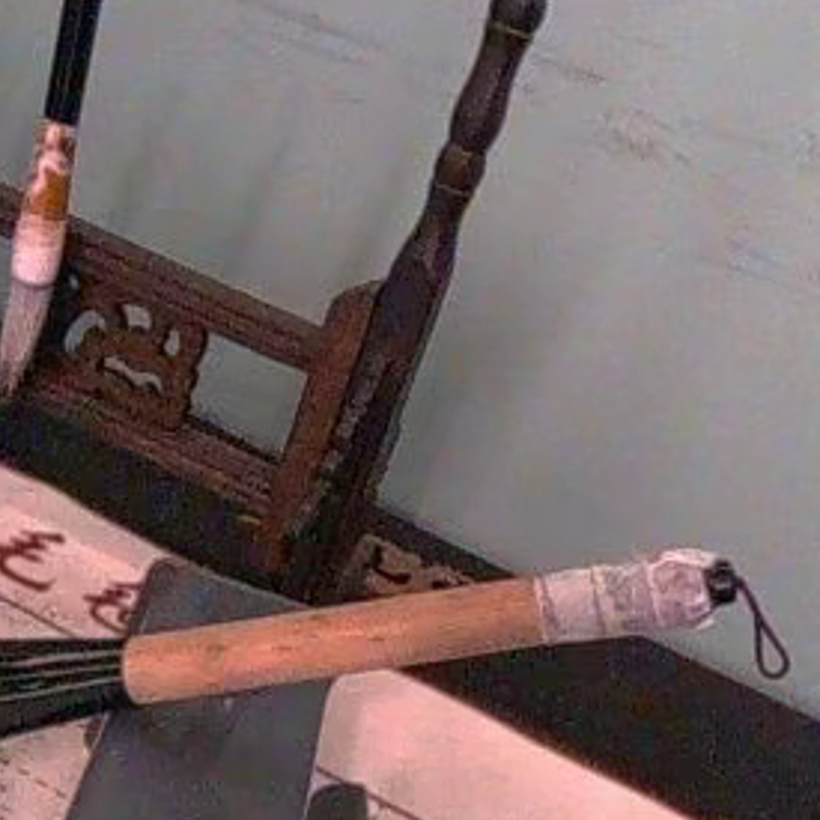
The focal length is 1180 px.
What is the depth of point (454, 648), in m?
0.216
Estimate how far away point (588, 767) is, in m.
0.365
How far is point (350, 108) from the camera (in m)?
0.416
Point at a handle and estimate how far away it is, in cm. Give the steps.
Location: (654, 594)
Endpoints: (123, 678), (712, 584)
Apparent size = √((712 - 123)² + (678 - 584)²) = 596 px
Physical size ≈ 11.1 cm
Depth = focal length × physical size / apparent size = 1180 × 11.1 / 596 = 22.0 cm
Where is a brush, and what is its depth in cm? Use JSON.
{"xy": [43, 201], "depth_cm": 30.5}
